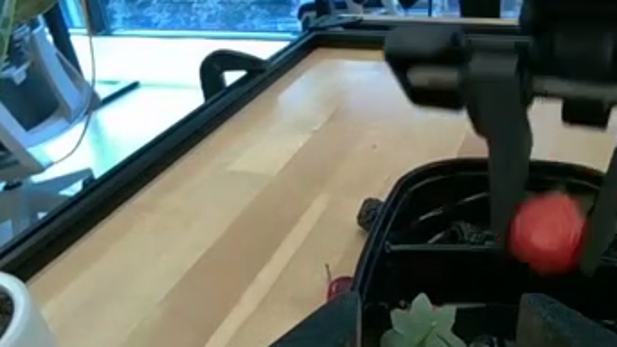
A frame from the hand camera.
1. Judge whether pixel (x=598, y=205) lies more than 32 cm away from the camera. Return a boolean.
False
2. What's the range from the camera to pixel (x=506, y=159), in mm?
Close to 236 mm.
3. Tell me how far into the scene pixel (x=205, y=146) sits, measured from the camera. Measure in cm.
54.9 cm or so.
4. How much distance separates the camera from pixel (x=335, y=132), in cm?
Looks like 55.2 cm.
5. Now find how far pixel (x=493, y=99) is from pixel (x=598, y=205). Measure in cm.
Straight line: 6.2 cm.
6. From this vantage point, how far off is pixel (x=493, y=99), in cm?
24.2 cm, roughly.
